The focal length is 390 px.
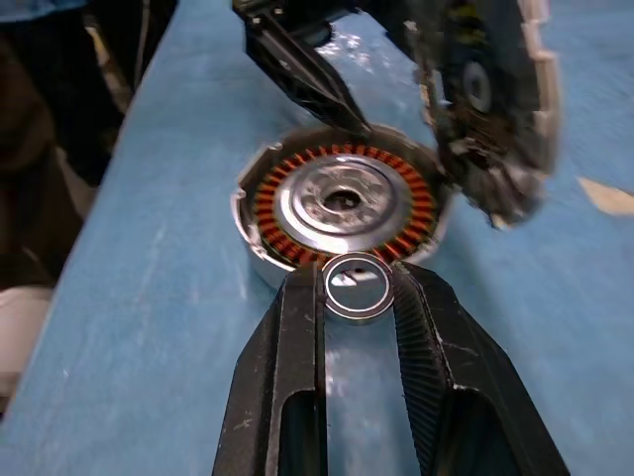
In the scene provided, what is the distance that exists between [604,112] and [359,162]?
6.79 inches

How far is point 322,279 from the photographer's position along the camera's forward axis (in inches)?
3.49

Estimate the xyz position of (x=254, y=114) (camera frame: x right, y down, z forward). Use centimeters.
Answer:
(-4.3, -8.8, 27.1)

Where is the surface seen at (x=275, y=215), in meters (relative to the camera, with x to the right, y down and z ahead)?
(-0.017, -0.010, 0.166)

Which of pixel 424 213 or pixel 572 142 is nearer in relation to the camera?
pixel 424 213

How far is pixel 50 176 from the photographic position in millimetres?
802

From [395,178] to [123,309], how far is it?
139 mm

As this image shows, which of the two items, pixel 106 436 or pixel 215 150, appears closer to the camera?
pixel 106 436

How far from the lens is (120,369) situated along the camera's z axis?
16.3cm

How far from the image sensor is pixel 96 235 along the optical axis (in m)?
0.210

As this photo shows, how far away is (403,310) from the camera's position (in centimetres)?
8.8

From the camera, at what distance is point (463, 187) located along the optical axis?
15.3cm

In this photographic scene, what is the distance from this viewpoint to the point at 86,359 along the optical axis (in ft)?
0.547

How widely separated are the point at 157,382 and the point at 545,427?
0.145 meters

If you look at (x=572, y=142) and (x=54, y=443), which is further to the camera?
(x=572, y=142)

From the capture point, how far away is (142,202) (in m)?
0.224

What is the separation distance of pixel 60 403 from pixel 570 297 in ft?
0.705

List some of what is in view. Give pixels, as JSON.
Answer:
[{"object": "small shiny metal ring", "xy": [359, 288]}]
